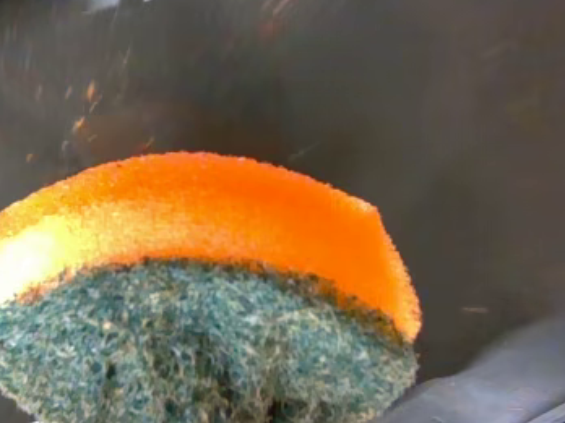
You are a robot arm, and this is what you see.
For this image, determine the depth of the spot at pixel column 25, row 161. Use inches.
4 in
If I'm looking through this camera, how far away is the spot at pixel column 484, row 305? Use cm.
15 cm
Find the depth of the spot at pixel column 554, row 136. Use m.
0.14 m
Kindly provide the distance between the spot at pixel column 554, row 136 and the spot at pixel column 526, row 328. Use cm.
5 cm
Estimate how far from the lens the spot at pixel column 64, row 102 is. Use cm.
11 cm
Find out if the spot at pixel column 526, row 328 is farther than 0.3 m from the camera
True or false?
false
